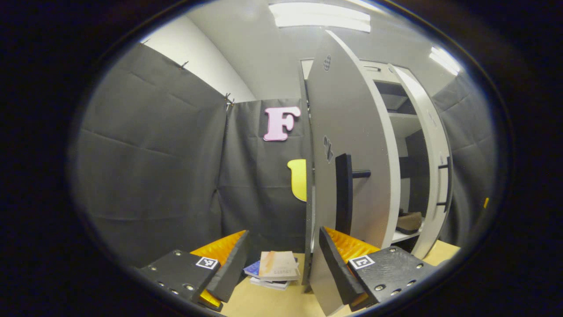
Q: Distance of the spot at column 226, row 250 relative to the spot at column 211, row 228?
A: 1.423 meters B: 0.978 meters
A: B
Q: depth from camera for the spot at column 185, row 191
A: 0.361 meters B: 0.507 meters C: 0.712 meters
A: C
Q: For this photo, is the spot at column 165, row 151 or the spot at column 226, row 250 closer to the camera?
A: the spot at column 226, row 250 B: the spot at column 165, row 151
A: A
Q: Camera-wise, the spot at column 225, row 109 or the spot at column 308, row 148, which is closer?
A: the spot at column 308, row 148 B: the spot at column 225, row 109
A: A
